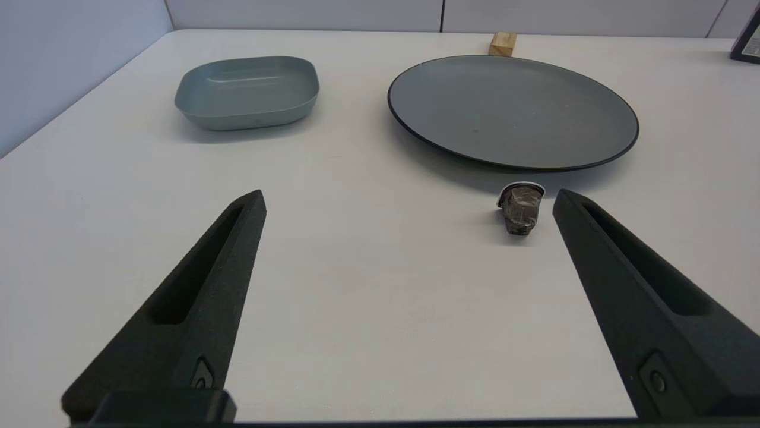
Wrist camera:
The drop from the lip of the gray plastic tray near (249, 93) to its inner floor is 0.020 metres.
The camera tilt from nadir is 48 degrees.
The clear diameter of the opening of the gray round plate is 0.202 metres.
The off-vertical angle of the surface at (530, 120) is 89 degrees.
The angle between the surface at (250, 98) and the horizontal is 2 degrees.
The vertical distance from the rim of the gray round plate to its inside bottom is 0.015 metres.
